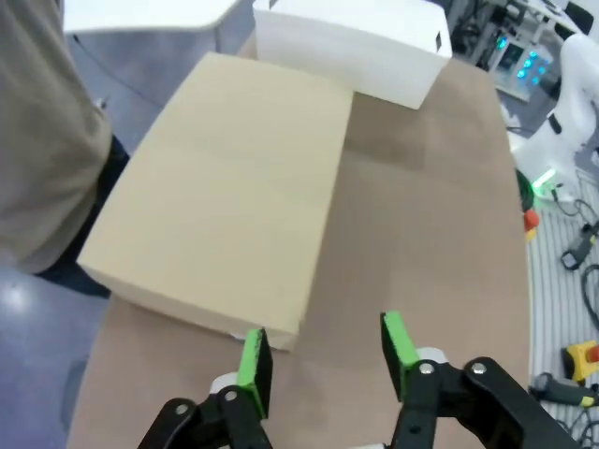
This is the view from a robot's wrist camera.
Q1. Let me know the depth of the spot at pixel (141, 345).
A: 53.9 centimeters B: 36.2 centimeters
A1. B: 36.2 centimeters

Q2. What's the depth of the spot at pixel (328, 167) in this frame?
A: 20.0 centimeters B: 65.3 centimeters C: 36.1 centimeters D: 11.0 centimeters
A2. C: 36.1 centimeters

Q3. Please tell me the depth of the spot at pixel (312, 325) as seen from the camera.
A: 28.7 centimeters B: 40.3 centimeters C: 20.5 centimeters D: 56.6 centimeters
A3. B: 40.3 centimeters

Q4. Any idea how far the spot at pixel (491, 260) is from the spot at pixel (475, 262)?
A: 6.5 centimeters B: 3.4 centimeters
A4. B: 3.4 centimeters

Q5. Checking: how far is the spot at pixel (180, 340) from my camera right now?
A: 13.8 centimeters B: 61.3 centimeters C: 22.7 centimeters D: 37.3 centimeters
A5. D: 37.3 centimeters

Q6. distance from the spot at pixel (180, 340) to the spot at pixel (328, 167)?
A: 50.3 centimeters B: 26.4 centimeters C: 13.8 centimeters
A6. B: 26.4 centimeters

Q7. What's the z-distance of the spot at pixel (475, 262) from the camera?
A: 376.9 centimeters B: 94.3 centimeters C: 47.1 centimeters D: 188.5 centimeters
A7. C: 47.1 centimeters

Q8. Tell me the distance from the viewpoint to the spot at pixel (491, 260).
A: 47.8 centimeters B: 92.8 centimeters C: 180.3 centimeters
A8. A: 47.8 centimeters

